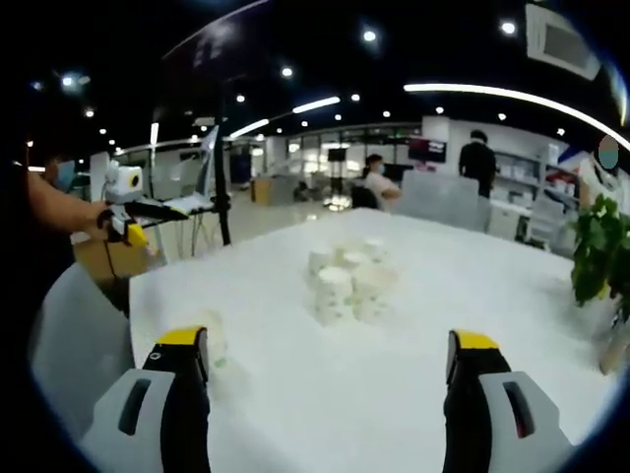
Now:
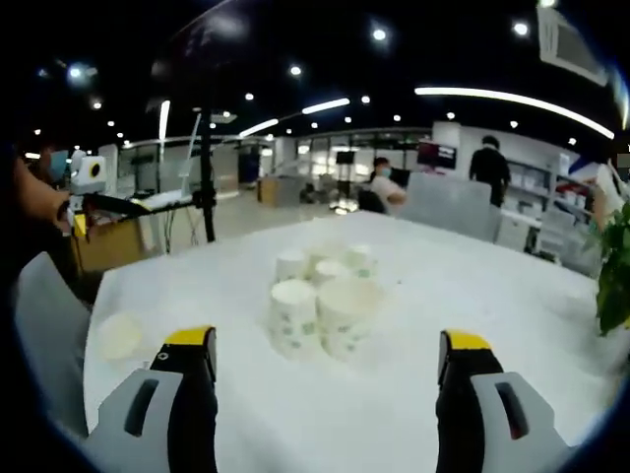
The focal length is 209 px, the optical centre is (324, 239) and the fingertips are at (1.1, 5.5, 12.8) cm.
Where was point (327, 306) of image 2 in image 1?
[361, 283]
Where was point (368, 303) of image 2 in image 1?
[385, 282]
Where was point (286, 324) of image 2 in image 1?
[333, 299]
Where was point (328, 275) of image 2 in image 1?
[354, 262]
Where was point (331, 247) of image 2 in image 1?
[351, 242]
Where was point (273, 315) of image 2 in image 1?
[319, 295]
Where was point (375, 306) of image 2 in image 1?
[394, 282]
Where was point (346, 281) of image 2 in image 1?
[368, 266]
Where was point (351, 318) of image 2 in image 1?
[377, 291]
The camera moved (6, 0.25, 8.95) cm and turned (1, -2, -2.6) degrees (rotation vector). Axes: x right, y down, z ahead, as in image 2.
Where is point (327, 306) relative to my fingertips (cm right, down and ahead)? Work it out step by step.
Same point in image 1: (361, 283)
Lens distortion: small
Corrected for the turn = (361, 283) rotated by (-1, 2, 2.6) degrees = (367, 289)
Disparity in x = 367 − 327 = 40 px
Pixels from centre = 367 − 324 = 43 px
Depth = (focal length × move right − pixels from centre × move ahead) / disparity = (209 × 6 − 43 × 8.95) / 40 = (1254 − 384.85) / 40 = 869.15 / 40 = 21.7 cm
Right of the camera ≈ 0.3 cm
Down from the camera ≈ 7.2 cm
Offset = (right, down, depth) − fingertips = (0.3, 7.2, 21.7) − (1.1, 5.5, 12.8) = (-0.8, 1.7, 8.9) cm
Between the fingers? no
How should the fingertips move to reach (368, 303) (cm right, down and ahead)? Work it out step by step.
Same point in image 1: (385, 282)
Lens distortion: too large to triangulate
Depth ≈ 22.1 cm
Right of the camera ≈ 4.8 cm
Down from the camera ≈ 7.1 cm
Offset = (right, down, depth) − fingertips = (4.8, 7.1, 22.1) − (1.1, 5.5, 12.8) = (3.7, 1.6, 9.3) cm
Between the fingers? no
